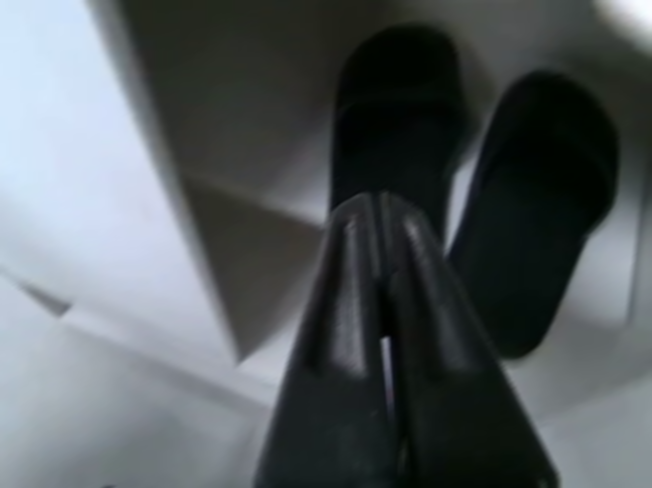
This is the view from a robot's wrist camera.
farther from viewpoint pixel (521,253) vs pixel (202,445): pixel (202,445)
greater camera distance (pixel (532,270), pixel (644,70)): pixel (644,70)
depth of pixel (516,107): 32.5 centimeters
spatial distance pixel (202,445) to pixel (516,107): 53.0 centimeters
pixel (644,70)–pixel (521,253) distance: 16.1 centimeters
